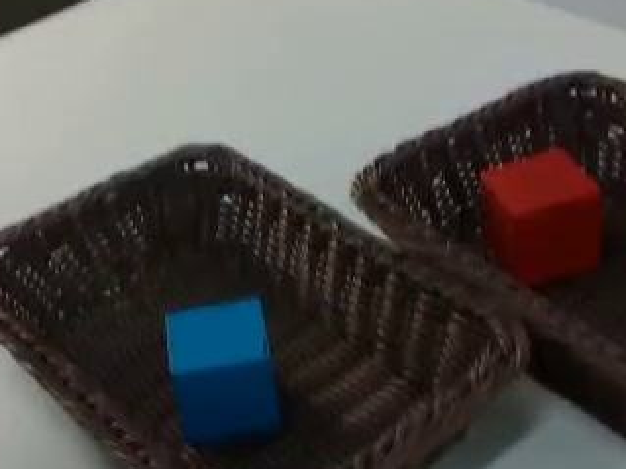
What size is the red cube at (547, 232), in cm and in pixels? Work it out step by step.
True size ≈ 6.8 cm
Opposite edges: (526, 159), (560, 277)
Size in the image = √((560 - 526)² + (277 - 159)²) = 123 px
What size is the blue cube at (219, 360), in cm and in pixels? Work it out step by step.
True size ≈ 6.8 cm
Opposite edges: (211, 307), (233, 438)
Size in the image = √((233 - 211)² + (438 - 307)²) = 133 px
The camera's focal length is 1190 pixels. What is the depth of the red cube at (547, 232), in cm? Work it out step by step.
Depth = focal length · true size / size in the image = 1190 · 6.8 / 123 = 65.8 cm
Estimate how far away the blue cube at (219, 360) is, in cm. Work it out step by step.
Depth = focal length · true size / size in the image = 1190 · 6.8 / 133 = 60.8 cm
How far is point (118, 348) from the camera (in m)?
0.68
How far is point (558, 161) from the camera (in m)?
0.66
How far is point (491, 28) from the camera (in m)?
0.93
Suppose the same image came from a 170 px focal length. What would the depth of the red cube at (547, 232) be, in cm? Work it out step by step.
Depth = focal length · true size / size in the image = 170 · 6.8 / 123 = 9.4 cm
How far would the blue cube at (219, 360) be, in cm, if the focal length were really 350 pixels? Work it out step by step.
Depth = focal length · true size / size in the image = 350 · 6.8 / 133 = 17.9 cm
